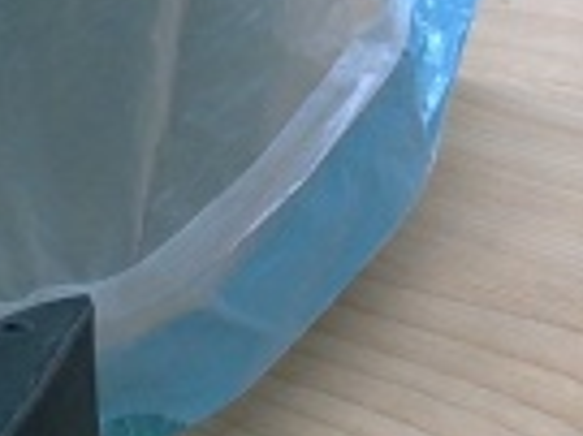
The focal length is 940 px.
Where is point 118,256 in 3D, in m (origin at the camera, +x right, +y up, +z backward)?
(-0.032, -0.007, -0.176)

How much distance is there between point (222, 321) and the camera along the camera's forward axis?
0.19 m

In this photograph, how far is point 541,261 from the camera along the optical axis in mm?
238

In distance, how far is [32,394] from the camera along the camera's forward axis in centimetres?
8.0

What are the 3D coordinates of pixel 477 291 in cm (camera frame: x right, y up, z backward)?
(4.6, -1.9, -23.5)

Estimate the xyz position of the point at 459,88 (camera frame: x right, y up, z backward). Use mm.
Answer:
(55, 41, -312)

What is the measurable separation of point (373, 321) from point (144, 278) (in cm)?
7.6

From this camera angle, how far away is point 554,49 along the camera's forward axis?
319mm

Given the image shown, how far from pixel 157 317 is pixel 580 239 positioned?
0.12 metres

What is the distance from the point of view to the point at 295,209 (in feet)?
0.63

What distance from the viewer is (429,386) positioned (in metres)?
0.21

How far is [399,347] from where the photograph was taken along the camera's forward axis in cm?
22.5

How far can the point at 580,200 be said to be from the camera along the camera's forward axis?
25.4 cm

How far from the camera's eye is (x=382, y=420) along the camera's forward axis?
0.21m

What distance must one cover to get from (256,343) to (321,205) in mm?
32
